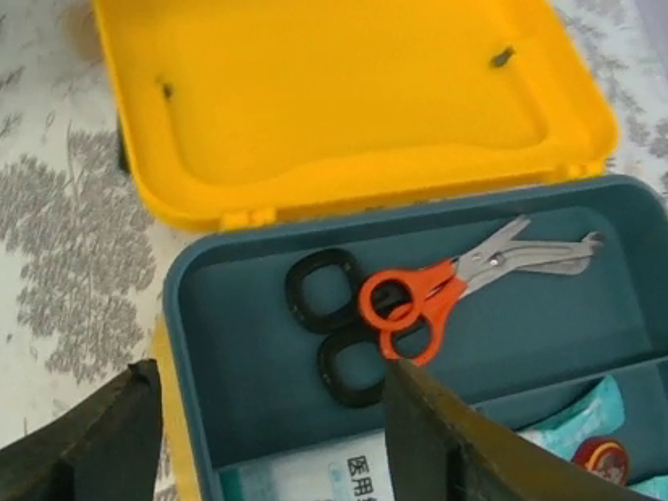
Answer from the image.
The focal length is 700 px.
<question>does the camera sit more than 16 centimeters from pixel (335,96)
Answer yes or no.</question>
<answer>Yes.</answer>
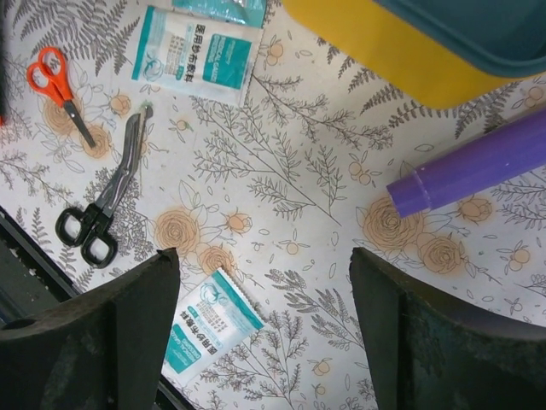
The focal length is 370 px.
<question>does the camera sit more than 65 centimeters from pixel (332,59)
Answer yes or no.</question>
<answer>No.</answer>
